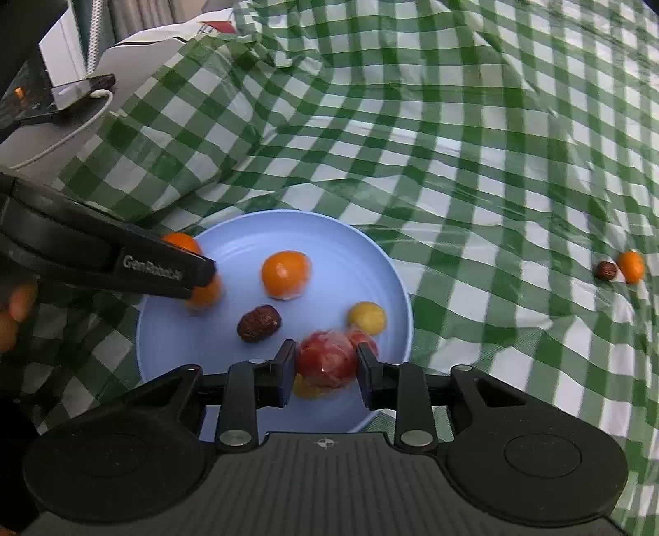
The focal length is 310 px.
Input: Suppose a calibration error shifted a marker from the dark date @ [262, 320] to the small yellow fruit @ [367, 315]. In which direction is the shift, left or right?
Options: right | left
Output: right
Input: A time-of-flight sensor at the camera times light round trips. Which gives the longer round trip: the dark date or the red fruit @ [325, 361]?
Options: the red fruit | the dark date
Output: the dark date
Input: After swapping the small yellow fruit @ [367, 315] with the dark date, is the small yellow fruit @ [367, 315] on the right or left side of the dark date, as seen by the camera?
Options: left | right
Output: left
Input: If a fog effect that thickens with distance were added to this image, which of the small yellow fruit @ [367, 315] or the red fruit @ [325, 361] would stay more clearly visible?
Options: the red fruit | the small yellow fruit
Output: the red fruit
